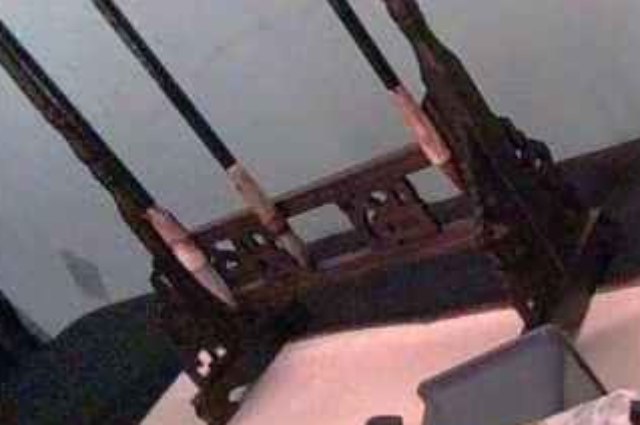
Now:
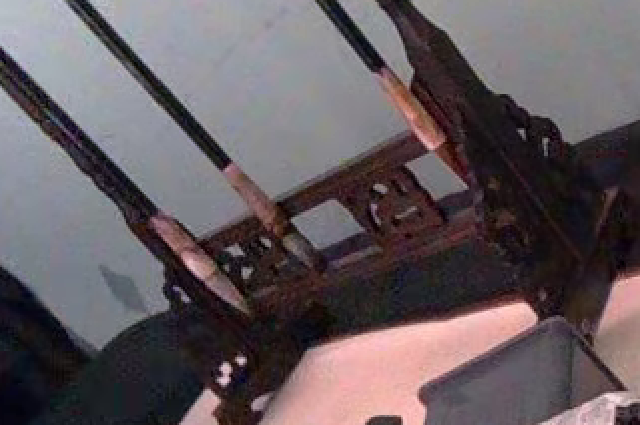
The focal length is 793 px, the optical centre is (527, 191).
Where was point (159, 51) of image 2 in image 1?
[150, 44]
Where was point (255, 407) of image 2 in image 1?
[233, 398]
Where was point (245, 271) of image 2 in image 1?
[229, 266]
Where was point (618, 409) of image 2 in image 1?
[633, 403]
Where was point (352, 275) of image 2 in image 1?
[338, 276]
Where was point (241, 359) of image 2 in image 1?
[221, 351]
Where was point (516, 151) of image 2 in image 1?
[513, 170]
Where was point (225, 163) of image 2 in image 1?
[230, 162]
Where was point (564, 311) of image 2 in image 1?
[552, 320]
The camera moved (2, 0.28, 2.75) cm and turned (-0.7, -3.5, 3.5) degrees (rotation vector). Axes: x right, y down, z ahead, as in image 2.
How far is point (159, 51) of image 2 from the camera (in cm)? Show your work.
In image 1: (150, 44)
Lens distortion: small
With the camera's turn undone = (150, 44) rotated by (0.7, 3.5, -3.5) degrees = (199, 59)
Parallax in x = 199 − 159 = 40 px
Pixels from centre = 199 − 527 = -328 px
Depth = (focal length × move right − pixels from centre × move ahead) ÷ parallax = (793 × 2 − (-328) × 2.75) ÷ 40 = (1586 − (-902)) ÷ 40 = 2488 ÷ 40 = 62.2 cm
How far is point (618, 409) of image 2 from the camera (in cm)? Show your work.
In image 1: (633, 403)
Lens distortion: small
With the camera's turn undone = (633, 403) rotated by (0.7, 3.5, -3.5) degrees = (695, 386)
Parallax in x = 695 − 618 = 77 px
Pixels from centre = 695 − 527 = 168 px
Depth = (focal length × move right − pixels from centre × move ahead) ÷ parallax = (793 × 2 − 168 × 2.75) ÷ 77 = (1586 − 462) ÷ 77 = 1124 ÷ 77 = 14.6 cm
